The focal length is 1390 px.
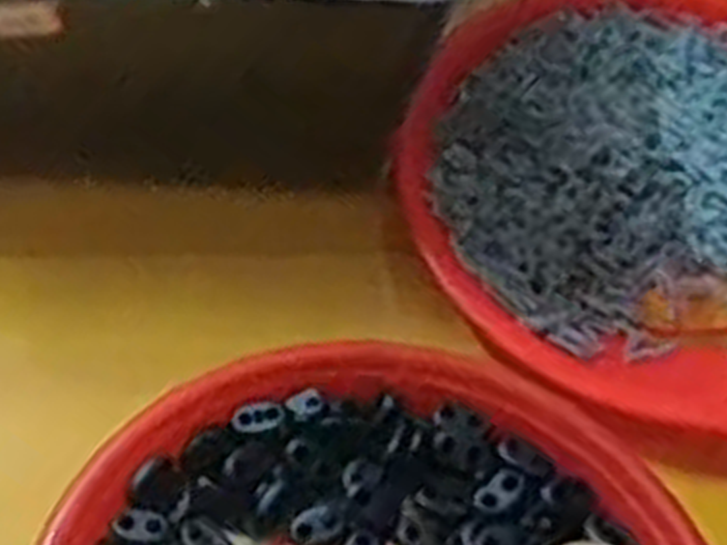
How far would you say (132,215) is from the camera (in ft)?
1.900

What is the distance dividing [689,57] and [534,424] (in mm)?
213

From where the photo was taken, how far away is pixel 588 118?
1.985 feet

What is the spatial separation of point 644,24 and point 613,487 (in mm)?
238

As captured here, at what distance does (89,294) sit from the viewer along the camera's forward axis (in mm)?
553

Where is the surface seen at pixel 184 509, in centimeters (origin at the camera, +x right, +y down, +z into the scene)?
(-6.4, 8.5, 49.6)

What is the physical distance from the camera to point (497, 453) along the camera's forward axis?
0.517 m

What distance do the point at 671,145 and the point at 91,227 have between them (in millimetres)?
249

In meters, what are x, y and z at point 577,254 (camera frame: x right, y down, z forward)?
(0.086, -0.008, 0.579)

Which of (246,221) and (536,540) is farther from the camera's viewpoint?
(246,221)

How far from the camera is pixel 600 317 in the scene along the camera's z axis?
1.873 feet

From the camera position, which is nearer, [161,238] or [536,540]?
[536,540]

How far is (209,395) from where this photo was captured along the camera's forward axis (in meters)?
0.509

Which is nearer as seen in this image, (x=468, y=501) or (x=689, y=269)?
(x=468, y=501)

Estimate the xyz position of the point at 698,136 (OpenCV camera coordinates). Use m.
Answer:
(0.143, -0.059, 0.618)

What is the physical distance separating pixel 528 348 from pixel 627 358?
0.047 metres

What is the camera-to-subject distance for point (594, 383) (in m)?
0.537

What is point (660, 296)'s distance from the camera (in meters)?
0.581

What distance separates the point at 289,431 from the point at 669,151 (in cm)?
21.4

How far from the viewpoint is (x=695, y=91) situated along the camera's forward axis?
633mm
